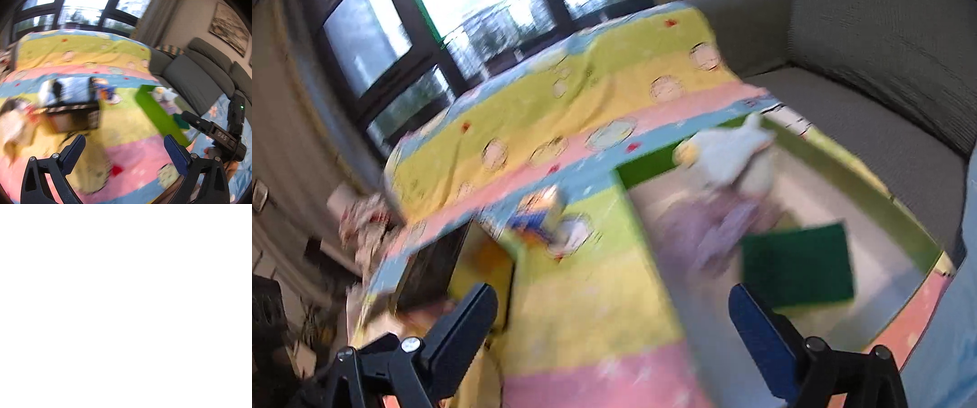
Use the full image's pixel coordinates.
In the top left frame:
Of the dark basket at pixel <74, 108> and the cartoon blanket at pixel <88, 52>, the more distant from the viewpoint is the cartoon blanket.
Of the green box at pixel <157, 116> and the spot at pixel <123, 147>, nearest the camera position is the spot at pixel <123, 147>.
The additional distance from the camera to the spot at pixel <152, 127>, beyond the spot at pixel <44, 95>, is 6 inches.
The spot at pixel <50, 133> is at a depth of 7 inches.
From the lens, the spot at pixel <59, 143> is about 7 inches away.
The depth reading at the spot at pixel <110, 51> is 22 inches.
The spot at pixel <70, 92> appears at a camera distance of 7 inches.
